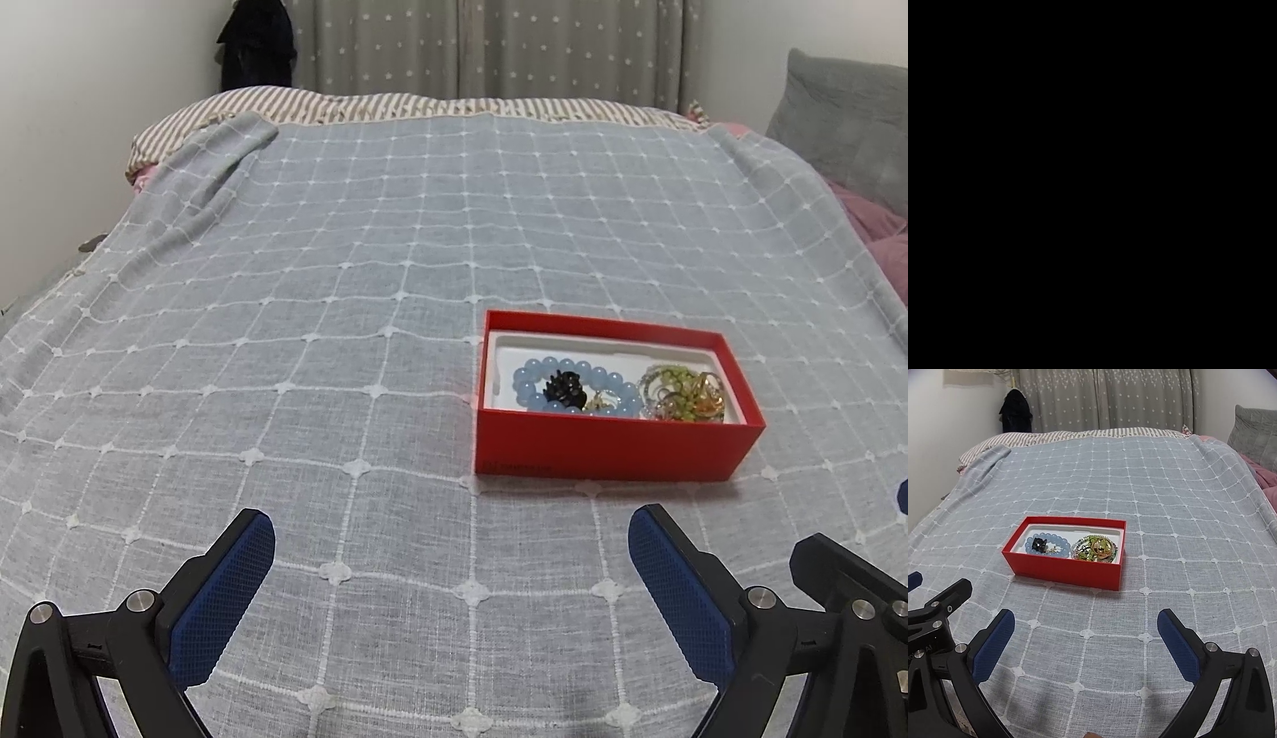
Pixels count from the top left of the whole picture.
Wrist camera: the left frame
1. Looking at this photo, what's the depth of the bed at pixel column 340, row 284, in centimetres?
Roughly 43.1 centimetres.
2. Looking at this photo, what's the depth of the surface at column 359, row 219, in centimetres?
Roughly 59.5 centimetres.
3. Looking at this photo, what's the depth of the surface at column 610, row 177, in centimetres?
Roughly 66.7 centimetres.
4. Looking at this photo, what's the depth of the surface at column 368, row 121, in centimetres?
Roughly 79.4 centimetres.
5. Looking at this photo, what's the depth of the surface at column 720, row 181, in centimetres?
Roughly 63.5 centimetres.
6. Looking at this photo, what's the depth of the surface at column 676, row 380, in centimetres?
Roughly 25.0 centimetres.
